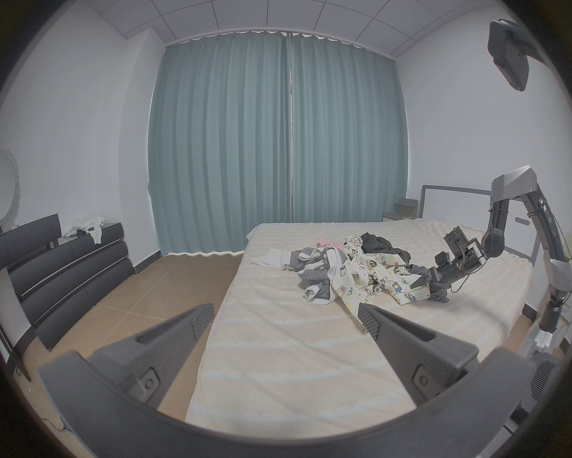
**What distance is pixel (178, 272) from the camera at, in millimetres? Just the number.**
1332

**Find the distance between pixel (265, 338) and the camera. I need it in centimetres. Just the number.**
30.3

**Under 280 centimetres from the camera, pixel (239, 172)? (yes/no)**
Yes.

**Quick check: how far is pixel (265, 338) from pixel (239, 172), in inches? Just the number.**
62.3

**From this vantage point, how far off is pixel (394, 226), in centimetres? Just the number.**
127.6

